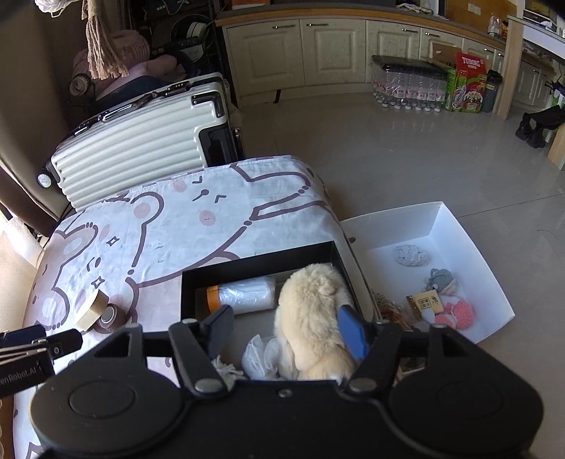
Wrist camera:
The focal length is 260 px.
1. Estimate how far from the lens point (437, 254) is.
approximately 54.8 centimetres
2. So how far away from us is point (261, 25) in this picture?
approximately 89.0 centimetres
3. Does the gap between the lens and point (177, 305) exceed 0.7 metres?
nope
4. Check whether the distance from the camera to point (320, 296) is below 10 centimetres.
nope
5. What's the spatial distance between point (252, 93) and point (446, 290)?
approximately 122.9 centimetres
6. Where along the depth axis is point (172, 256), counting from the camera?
approximately 41.4 centimetres
